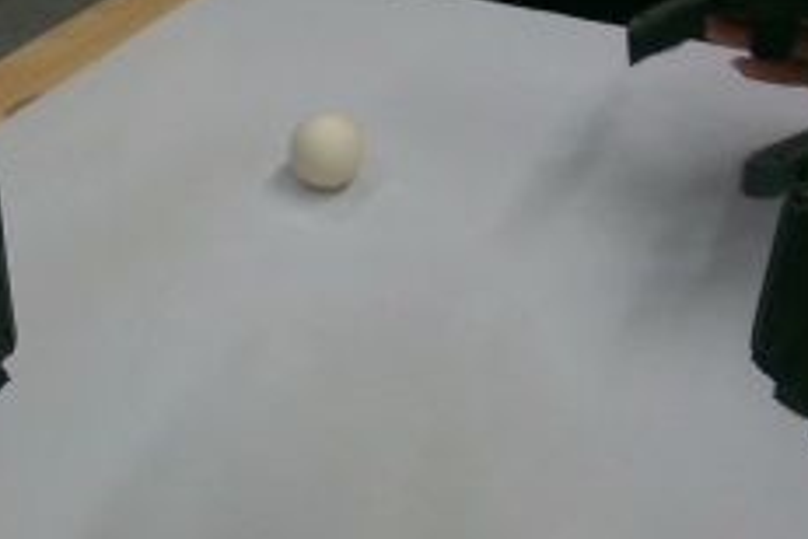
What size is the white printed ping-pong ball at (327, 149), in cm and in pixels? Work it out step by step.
True size: about 3.9 cm
Edges: (327, 113), (327, 187)
Size in the image = 187 - 113 = 74 px
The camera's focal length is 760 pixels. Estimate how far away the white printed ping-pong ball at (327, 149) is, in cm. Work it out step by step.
Depth = focal length * true size / size in the image = 760 * 3.9 / 74 = 40.1 cm
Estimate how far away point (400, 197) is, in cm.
41.0
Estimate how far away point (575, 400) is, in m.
0.306
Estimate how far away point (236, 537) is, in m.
0.268
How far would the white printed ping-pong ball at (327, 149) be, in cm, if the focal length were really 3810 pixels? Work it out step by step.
Depth = focal length * true size / size in the image = 3810 * 3.9 / 74 = 200.8 cm
